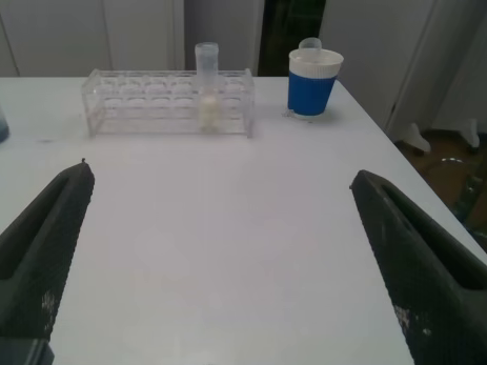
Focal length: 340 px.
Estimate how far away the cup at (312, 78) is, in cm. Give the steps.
Actual size ≈ 6.6 cm
Endpoints: (289, 70), (331, 86)
Size in the image = sqrt((331 - 289)^2 + (86 - 70)^2) = 45 px
Depth = focal length * actual size / size in the image = 340 * 6.6 / 45 = 49.9 cm
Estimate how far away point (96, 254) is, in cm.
32.8
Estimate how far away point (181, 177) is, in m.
0.421
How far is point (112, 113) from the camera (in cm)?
51.2
